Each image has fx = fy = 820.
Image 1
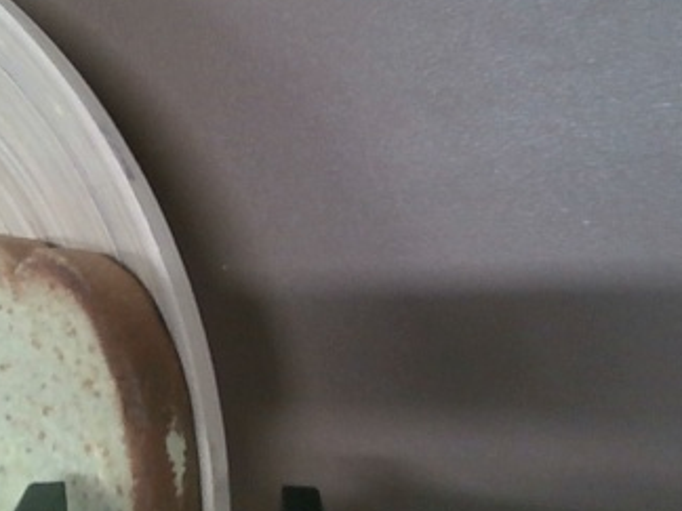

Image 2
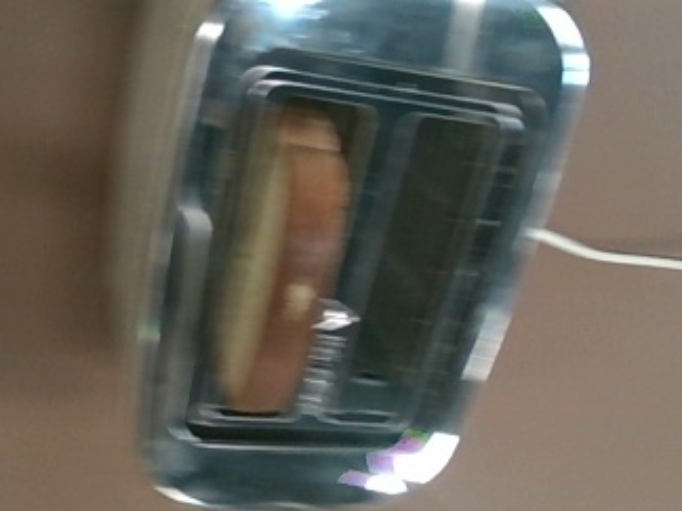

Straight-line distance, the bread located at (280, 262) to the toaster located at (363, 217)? Straight line: 57 mm.
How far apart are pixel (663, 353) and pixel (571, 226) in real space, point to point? Around 155 mm.
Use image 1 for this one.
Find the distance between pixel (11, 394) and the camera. I'd estimate 166 mm.
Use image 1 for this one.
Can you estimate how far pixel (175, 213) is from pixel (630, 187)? Best guess: 107 mm.
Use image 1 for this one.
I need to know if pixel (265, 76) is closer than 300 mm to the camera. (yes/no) Yes
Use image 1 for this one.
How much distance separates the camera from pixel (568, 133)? About 182 mm from the camera.
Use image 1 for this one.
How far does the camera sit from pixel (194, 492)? Around 163 mm.
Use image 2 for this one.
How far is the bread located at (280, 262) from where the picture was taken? 274 mm or so.
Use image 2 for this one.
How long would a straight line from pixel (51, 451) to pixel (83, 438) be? It comes to 23 mm.
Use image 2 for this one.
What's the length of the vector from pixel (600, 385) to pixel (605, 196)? 162 mm or so.
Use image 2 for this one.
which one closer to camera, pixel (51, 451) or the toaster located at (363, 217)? The toaster located at (363, 217) is closer to the camera.
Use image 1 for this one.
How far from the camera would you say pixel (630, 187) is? Approximately 180 mm.
